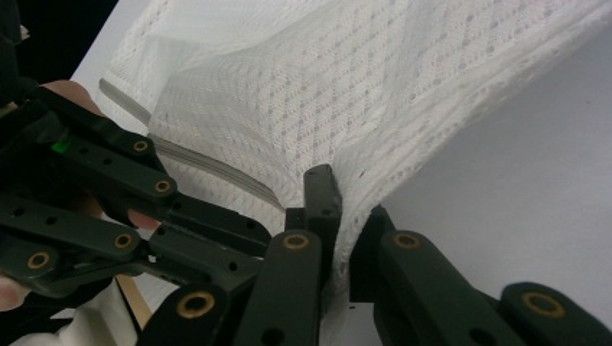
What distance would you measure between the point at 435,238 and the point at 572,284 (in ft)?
0.141

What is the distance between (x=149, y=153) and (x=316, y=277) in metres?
0.098

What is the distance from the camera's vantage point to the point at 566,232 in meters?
0.104

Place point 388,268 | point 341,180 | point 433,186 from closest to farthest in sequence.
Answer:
point 388,268 → point 341,180 → point 433,186

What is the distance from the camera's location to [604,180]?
0.103 metres

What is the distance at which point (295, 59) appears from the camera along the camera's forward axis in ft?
0.575

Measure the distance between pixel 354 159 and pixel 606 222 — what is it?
0.083m

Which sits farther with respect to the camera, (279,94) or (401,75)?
(279,94)

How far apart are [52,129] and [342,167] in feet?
0.366

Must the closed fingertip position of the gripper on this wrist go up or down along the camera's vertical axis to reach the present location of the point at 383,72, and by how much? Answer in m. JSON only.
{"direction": "up", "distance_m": 0.053}

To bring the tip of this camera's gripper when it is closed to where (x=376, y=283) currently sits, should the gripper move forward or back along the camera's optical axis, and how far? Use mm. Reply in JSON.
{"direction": "back", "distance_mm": 34}

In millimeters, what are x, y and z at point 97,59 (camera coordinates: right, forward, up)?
(-248, 372, 137)

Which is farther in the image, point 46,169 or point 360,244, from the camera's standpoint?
point 46,169

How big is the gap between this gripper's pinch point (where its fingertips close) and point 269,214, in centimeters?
6.3

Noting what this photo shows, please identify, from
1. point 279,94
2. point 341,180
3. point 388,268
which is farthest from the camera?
point 279,94

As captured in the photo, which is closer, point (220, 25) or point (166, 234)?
point (166, 234)

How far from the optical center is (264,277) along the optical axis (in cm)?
6.0

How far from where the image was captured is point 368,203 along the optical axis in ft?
0.281

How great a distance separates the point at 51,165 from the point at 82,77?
1.100 ft

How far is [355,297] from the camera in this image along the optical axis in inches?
3.21

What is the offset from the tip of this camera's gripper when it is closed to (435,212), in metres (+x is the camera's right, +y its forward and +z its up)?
(0.044, 0.015, -0.008)

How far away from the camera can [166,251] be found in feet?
0.332

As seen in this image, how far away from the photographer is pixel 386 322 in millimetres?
71

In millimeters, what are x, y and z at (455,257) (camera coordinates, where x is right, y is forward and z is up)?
(57, 119, -32)

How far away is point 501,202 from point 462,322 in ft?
0.278

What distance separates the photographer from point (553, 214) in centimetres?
10.7

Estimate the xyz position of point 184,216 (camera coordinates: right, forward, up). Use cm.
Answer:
(-4.4, 11.4, -1.6)
